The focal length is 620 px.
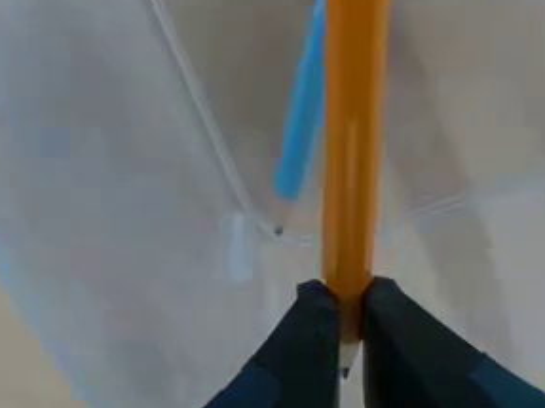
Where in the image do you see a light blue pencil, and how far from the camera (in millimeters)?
(302,111), 136 millimeters

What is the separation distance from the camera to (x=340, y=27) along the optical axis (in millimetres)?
88

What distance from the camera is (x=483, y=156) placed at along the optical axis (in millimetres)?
144

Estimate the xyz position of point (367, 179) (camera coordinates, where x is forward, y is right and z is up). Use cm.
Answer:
(9.4, 1.5, 0.4)

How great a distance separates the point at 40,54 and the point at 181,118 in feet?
0.104

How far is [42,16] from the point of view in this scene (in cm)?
12.5

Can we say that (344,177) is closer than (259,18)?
Yes

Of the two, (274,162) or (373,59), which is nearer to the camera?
(373,59)

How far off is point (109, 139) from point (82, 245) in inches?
1.11

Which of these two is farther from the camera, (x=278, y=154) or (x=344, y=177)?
(x=278, y=154)

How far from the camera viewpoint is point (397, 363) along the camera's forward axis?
0.077 meters

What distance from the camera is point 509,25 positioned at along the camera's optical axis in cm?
13.1

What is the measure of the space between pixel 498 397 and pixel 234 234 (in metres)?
0.092

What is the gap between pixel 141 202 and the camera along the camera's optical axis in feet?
0.473

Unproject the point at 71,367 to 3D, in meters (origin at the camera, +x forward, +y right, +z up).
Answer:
(0.163, -0.053, -0.043)

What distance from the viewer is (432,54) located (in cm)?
13.3

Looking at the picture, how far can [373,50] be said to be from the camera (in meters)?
0.088
